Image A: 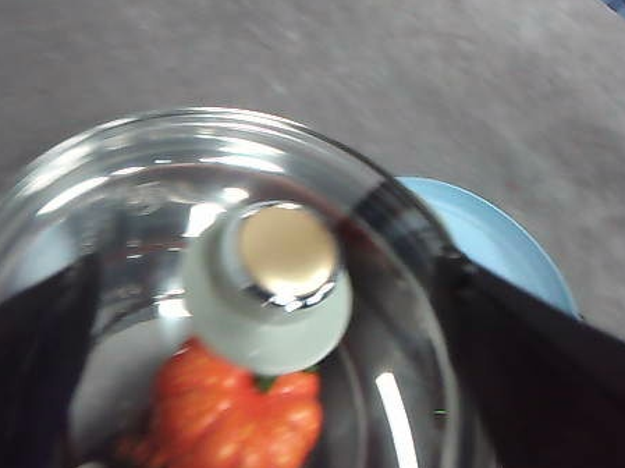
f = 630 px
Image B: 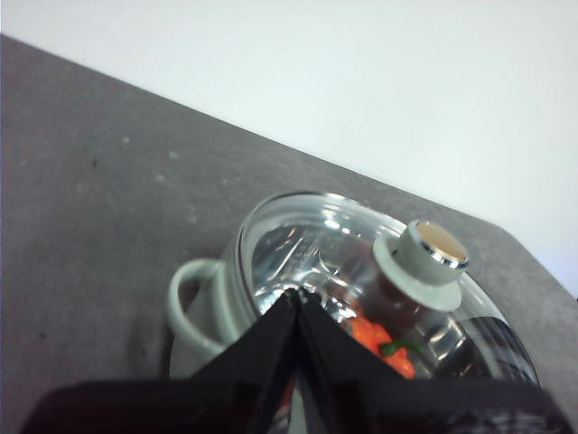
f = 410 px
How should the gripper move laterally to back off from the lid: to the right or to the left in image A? right
